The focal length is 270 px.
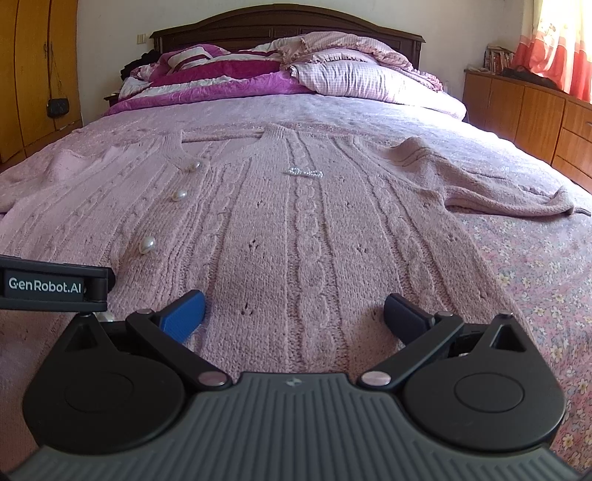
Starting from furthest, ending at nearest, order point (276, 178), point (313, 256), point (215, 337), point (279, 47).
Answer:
point (279, 47) > point (276, 178) > point (313, 256) > point (215, 337)

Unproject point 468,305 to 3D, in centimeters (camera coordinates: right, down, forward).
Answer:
(9.7, 4.2, 12.9)

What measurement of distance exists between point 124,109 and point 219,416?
1.491m

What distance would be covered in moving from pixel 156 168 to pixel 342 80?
107.1 cm

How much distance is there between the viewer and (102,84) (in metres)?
1.840

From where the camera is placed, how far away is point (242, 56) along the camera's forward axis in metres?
1.516

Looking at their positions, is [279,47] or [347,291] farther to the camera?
[279,47]

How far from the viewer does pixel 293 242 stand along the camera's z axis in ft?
0.615

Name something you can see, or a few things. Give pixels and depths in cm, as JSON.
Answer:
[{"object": "checked pillow", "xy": [355, 80], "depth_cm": 110.7}, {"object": "small sparkly brooch", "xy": [304, 172], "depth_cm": 27.6}]

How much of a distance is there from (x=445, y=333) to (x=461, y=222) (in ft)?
0.558

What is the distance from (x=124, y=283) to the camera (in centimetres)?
15.3

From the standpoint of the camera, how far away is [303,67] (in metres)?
1.077

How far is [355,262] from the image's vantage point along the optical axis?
172mm

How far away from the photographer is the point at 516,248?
0.578 feet

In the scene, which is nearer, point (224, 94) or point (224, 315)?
point (224, 315)

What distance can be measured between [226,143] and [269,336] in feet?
0.987

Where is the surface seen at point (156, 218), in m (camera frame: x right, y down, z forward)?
(-0.117, -0.011, 0.212)

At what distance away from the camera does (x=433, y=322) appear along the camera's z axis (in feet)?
0.289
